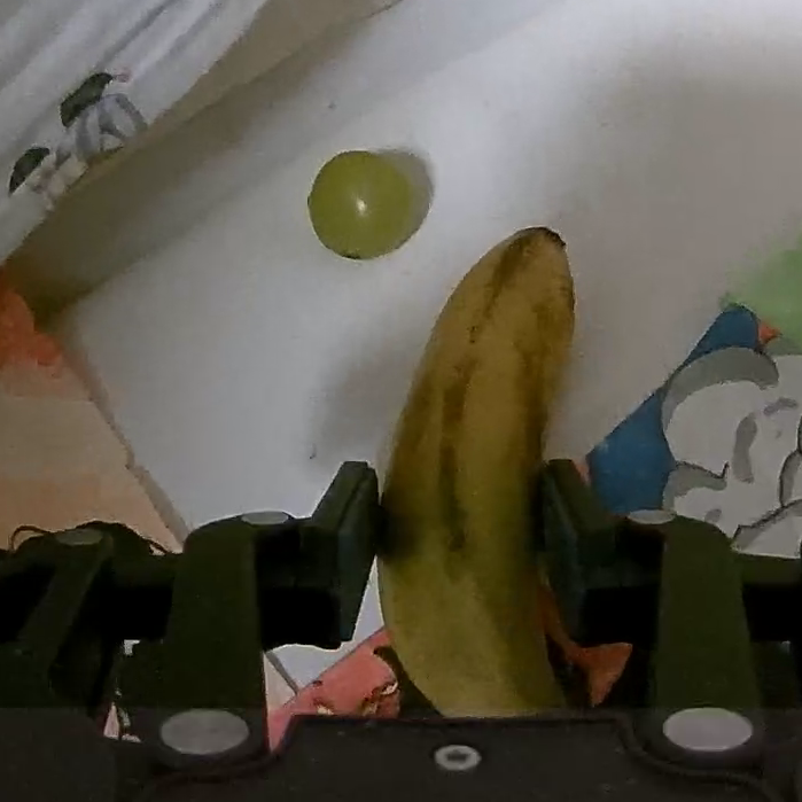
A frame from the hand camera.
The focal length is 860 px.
Q: If you moved straight from the lens to each object at the same pace, which trip, to the spotted banana or the green grape located at (x=365, y=204), would be quicker?
A: The spotted banana.
Q: Would the lens need a shorter focus distance for the spotted banana than for the green grape located at (x=365, y=204)?
A: Yes.
